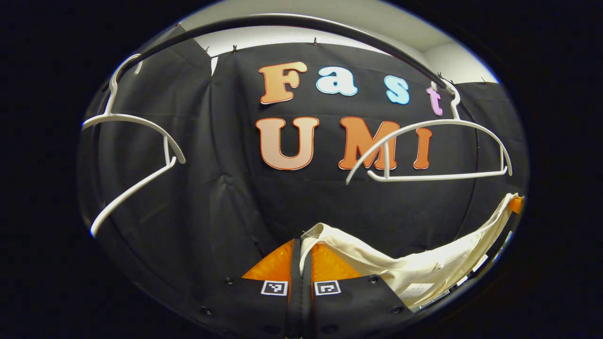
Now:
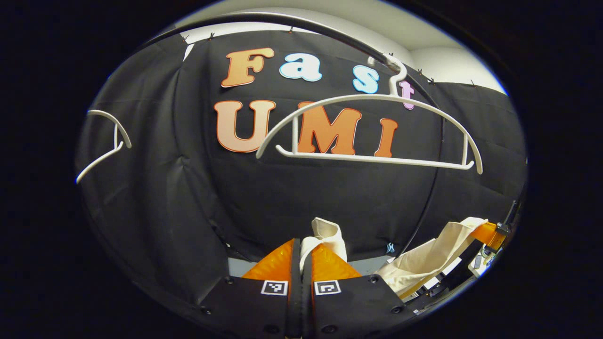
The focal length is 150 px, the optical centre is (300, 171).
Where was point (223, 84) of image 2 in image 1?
[262, 100]
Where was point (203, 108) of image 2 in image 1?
[242, 125]
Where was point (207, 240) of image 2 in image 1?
[248, 255]
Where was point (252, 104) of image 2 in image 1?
[296, 122]
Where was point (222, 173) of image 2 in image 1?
[267, 190]
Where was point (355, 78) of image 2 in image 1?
[388, 89]
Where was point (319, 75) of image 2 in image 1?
[355, 89]
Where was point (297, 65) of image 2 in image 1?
[332, 79]
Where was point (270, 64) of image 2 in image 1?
[306, 79]
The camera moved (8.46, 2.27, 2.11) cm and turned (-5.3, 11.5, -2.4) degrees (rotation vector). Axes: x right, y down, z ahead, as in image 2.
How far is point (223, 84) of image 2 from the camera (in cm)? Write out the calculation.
In image 1: (262, 100)
Lens distortion: too large to triangulate
Depth by eye ≈ 58.8 cm
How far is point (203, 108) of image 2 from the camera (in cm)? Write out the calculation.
In image 1: (242, 125)
Lens distortion: too large to triangulate
Depth by eye ≈ 63.0 cm
